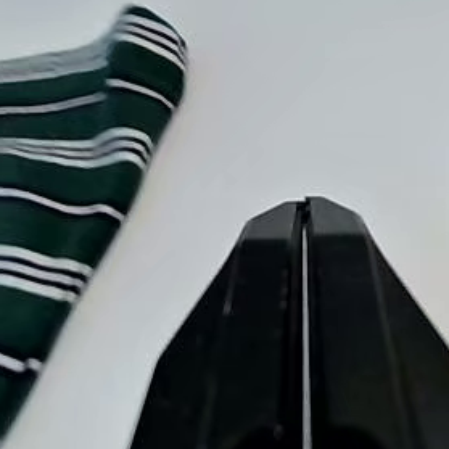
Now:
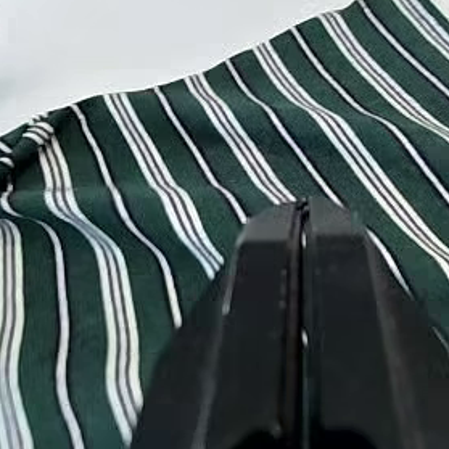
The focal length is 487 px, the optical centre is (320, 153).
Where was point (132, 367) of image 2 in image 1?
out of view
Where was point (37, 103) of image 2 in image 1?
out of view
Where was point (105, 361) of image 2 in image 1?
out of view
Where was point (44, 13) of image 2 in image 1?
out of view
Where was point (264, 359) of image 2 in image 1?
on the gripper
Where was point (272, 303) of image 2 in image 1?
on the gripper
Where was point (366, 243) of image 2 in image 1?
on the gripper
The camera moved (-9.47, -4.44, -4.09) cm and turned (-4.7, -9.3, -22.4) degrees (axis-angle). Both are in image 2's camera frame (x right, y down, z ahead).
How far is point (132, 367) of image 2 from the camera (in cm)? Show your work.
Same point in image 1: out of view, so can't triangulate
Depth by eye ≈ 15.5 cm
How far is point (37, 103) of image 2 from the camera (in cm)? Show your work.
Same point in image 1: out of view, so can't triangulate
Depth by eye ≈ 25.2 cm
